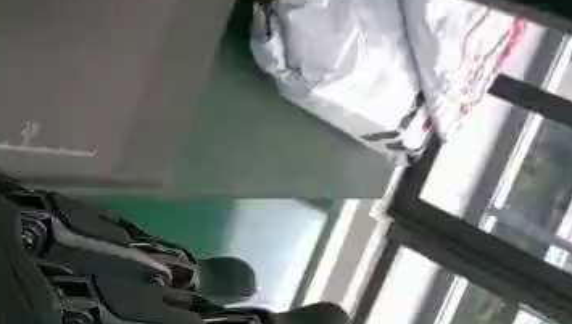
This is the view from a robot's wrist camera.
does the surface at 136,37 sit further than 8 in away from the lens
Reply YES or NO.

YES

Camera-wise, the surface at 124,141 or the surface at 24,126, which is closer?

The surface at 24,126

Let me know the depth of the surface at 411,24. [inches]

About 17.6 in

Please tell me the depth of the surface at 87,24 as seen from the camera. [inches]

About 11.6 in

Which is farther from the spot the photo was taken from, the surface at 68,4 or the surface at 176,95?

The surface at 176,95

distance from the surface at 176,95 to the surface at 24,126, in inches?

About 3.5 in

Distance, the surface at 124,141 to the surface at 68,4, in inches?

About 3.2 in

